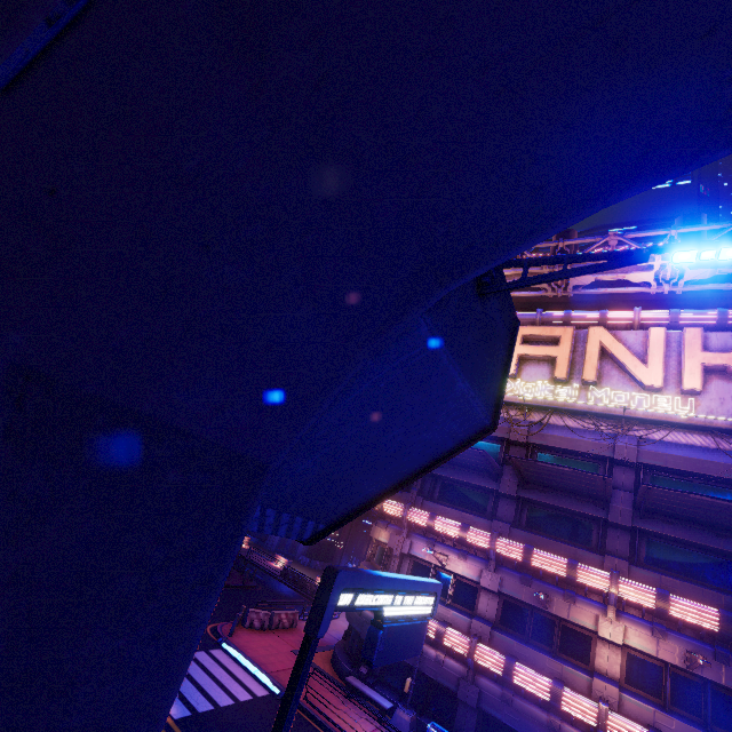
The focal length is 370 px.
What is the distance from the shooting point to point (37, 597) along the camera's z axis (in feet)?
6.33

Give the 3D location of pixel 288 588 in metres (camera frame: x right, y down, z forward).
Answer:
(-7.11, 20.48, 33.69)

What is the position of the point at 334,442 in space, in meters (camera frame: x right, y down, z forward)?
(-0.50, 1.22, 5.87)

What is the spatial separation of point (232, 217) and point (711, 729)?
22356mm

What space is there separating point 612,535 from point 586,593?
2928mm

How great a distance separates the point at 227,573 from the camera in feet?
9.44

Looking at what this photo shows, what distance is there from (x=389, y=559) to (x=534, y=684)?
8.67 m

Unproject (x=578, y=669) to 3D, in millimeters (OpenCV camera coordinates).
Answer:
(8935, 12789, 15414)

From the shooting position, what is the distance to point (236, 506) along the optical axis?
2.90 meters

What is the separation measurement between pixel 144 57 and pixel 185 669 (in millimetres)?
3694

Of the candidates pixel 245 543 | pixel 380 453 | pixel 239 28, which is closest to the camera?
pixel 239 28

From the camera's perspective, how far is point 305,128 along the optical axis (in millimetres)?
1974

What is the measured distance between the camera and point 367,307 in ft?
9.55

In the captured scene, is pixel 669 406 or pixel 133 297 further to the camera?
pixel 669 406

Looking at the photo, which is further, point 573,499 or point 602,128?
point 573,499

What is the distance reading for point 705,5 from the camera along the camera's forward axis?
6.22 feet

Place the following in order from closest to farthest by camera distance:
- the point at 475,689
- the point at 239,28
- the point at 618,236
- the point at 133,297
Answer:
the point at 239,28 → the point at 133,297 → the point at 475,689 → the point at 618,236

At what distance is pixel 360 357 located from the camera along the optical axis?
3211 millimetres

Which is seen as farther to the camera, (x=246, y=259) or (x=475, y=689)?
(x=475, y=689)

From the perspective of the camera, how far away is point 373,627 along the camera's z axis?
7488mm

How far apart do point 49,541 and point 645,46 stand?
422cm

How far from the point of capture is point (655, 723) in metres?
13.6

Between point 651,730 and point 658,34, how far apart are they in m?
20.5
